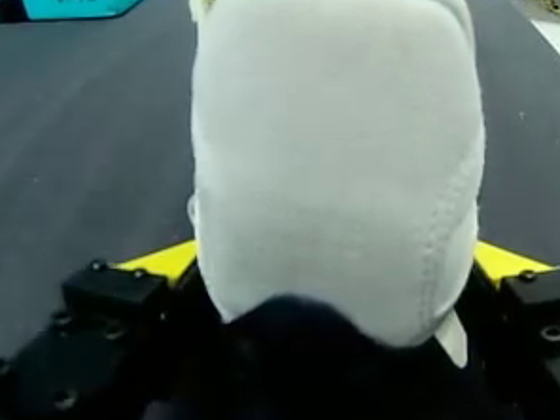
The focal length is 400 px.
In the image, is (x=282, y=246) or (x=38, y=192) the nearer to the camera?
(x=282, y=246)

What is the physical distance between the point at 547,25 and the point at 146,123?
8.785ft

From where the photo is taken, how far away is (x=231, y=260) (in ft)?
0.238

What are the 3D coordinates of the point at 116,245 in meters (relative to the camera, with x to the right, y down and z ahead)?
(-0.070, 0.018, 0.163)

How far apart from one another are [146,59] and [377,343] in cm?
26.4

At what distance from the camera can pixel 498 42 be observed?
0.914 ft

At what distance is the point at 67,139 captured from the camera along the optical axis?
210mm

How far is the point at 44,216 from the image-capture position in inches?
6.76

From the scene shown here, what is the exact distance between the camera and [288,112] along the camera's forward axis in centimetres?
5.8

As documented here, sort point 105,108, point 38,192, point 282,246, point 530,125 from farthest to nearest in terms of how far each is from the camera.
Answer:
point 105,108
point 530,125
point 38,192
point 282,246

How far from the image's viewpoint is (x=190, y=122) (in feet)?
0.712

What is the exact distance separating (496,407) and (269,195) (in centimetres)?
11.1

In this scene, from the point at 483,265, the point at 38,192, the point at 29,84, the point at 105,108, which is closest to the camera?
the point at 483,265

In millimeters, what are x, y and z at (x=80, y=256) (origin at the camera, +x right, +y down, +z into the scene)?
(-86, 25, 158)

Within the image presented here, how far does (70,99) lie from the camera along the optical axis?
238 millimetres

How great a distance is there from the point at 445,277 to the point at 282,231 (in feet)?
0.101

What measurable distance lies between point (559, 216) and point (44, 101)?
317 mm

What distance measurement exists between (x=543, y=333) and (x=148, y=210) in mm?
158

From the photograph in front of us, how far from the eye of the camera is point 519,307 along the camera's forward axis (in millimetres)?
68

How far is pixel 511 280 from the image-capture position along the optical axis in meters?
0.074

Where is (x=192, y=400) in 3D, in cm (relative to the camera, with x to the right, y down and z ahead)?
(-2.9, 6.2, 11.6)

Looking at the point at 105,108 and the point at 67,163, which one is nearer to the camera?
the point at 67,163

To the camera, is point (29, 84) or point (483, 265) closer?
point (483, 265)
